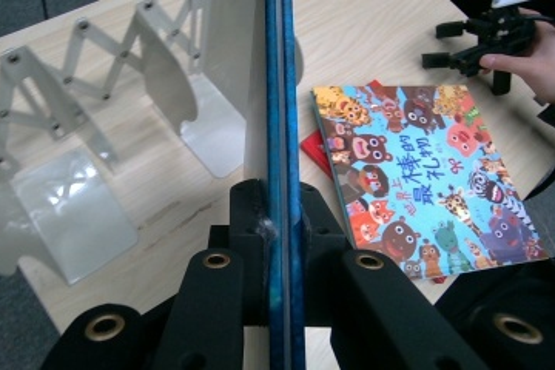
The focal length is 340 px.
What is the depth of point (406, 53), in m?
0.553
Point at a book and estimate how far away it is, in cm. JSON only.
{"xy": [430, 202], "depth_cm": 41.7}
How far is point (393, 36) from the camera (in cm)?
56.1
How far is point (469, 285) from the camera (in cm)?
49.1
